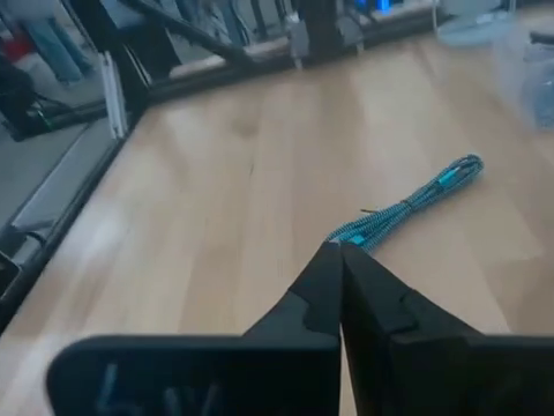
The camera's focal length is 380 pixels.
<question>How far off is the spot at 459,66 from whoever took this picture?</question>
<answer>49.7 cm</answer>
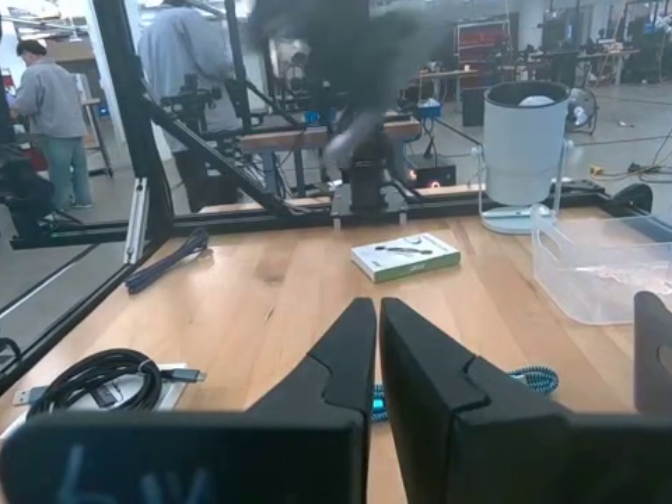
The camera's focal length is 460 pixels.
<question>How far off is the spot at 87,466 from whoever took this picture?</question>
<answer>3.6 cm</answer>
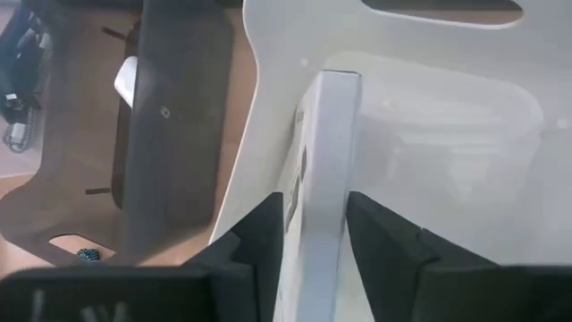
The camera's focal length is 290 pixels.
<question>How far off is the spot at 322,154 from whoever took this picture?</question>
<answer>9.9 cm</answer>
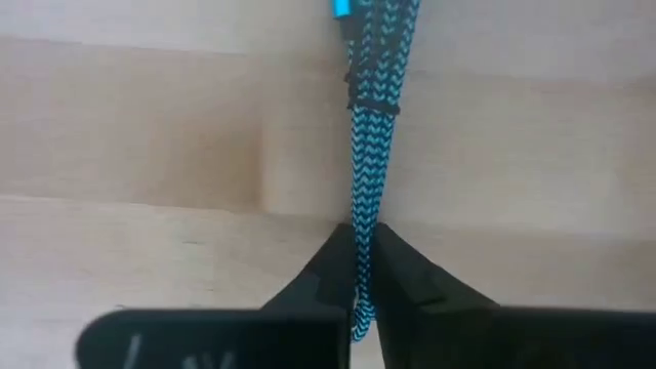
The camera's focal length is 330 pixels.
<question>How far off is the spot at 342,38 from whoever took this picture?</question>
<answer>9.2 cm</answer>
